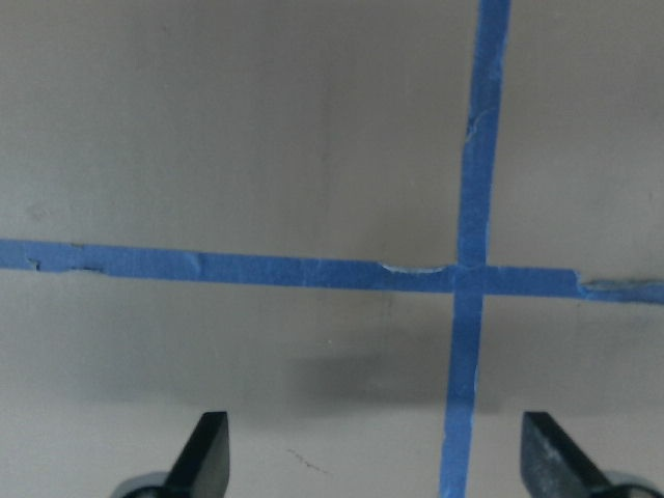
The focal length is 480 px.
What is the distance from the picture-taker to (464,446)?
17.2 centimetres

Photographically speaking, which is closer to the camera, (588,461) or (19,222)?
(588,461)

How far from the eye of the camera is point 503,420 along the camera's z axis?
170 millimetres

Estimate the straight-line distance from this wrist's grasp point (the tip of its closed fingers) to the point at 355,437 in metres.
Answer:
0.015

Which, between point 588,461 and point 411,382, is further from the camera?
point 411,382

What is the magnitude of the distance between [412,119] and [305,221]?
48 mm

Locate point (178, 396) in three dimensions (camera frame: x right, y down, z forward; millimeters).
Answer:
(-55, 51, 168)

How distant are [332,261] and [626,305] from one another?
10.2cm

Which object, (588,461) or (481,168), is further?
(481,168)

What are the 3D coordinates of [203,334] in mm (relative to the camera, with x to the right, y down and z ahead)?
(-45, 29, 165)

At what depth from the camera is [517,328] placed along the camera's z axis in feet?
0.543

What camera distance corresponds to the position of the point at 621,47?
5.99 inches

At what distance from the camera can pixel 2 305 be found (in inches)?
6.43

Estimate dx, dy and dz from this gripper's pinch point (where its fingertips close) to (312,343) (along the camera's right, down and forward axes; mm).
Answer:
(-20, -25, 6)

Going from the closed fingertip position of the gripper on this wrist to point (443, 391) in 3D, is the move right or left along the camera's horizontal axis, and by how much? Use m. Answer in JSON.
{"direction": "right", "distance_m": 0.026}

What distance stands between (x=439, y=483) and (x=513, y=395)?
0.138ft

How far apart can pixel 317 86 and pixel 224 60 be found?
0.031 m

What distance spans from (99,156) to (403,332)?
11.6cm

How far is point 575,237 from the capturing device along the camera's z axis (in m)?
0.161

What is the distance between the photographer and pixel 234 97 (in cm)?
15.4

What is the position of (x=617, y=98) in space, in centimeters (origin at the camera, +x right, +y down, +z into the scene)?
(9.1, -4.9, 15.4)

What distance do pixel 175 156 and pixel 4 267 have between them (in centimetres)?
7.0

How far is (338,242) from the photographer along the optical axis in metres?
0.160

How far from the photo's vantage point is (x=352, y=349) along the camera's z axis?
16.6cm

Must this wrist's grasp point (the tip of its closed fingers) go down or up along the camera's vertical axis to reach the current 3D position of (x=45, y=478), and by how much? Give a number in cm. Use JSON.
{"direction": "down", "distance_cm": 2.5}
